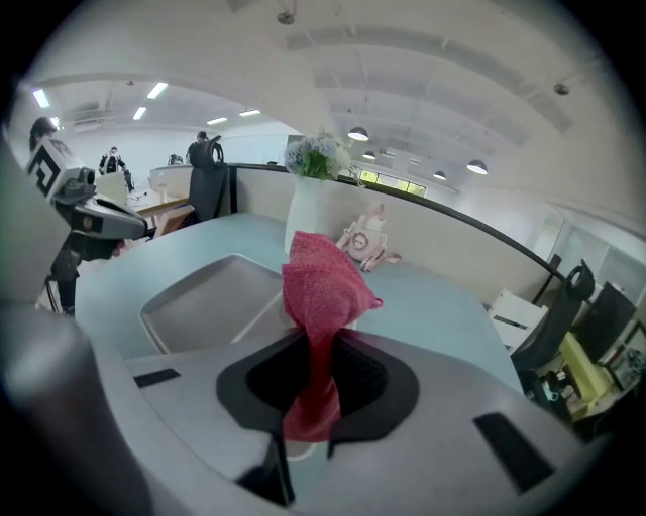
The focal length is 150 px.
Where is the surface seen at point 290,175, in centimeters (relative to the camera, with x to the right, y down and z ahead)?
(-14.7, -34.3, 62.3)

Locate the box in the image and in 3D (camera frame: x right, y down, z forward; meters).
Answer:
(201, 301), at (-0.167, 0.067, 0.169)

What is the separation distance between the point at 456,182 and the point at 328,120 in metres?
5.014

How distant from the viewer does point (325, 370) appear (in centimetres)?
9.1

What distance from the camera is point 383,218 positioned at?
459 mm

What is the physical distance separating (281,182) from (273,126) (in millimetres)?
5193

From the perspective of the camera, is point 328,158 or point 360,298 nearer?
point 360,298

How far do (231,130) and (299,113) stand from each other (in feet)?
9.970

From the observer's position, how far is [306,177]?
1.180ft

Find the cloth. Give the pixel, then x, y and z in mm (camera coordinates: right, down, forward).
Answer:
(321, 286), at (-1, 23, 101)

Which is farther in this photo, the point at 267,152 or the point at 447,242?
the point at 267,152

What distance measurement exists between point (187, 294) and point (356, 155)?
645.5cm

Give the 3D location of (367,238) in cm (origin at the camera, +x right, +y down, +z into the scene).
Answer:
(13.9, -4.5, 46.1)

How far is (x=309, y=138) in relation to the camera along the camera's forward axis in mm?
299

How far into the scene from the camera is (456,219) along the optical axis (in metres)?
0.453

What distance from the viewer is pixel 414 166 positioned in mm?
4558

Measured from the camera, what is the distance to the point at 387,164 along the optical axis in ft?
16.042

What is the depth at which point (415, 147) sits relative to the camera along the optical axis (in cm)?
403.8

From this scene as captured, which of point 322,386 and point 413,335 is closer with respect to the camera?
point 322,386
